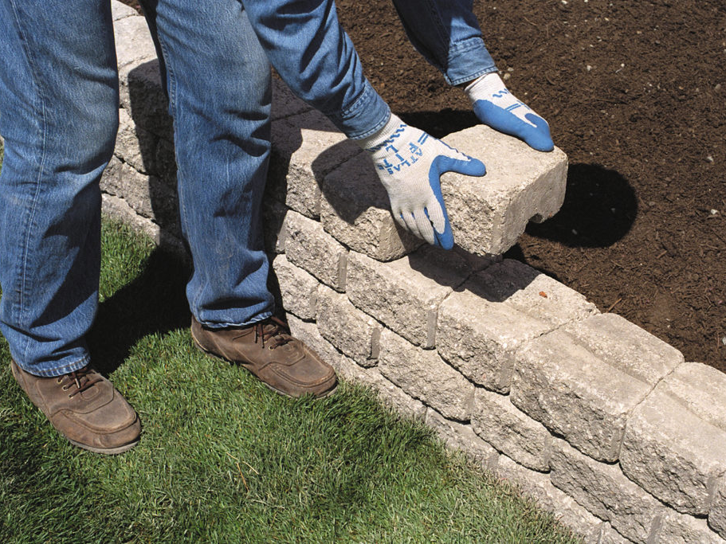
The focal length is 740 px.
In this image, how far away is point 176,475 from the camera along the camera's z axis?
2509 millimetres

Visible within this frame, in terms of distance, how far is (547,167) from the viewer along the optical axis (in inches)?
92.7

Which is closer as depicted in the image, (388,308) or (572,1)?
(388,308)

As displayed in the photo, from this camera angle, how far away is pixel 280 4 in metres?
1.96

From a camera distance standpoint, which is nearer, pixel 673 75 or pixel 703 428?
pixel 703 428

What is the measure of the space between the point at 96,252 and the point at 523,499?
1.71 meters

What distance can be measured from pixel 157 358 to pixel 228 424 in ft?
1.59

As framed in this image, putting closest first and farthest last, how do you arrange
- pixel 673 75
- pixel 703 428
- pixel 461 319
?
pixel 703 428 → pixel 461 319 → pixel 673 75

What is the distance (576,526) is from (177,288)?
1.89 m

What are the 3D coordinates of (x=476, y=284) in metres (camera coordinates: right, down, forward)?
(0.39, 0.04, 2.53)

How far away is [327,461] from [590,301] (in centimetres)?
121

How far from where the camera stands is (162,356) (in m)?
2.95

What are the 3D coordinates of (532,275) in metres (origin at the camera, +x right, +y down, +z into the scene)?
(0.60, 0.01, 2.58)

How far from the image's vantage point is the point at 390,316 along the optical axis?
2.61m

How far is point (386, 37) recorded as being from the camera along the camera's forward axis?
12.8 ft

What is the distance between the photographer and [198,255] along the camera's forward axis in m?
2.63

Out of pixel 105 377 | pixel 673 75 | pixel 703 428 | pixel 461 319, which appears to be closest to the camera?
pixel 703 428

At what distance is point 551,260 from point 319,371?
1059mm

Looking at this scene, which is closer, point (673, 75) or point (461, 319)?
point (461, 319)

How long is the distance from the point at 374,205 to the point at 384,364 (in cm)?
63

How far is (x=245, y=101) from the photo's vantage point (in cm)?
233

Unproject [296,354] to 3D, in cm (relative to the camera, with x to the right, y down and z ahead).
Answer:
(-26, 32, 286)

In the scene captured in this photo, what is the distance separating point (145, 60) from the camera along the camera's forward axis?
319 cm
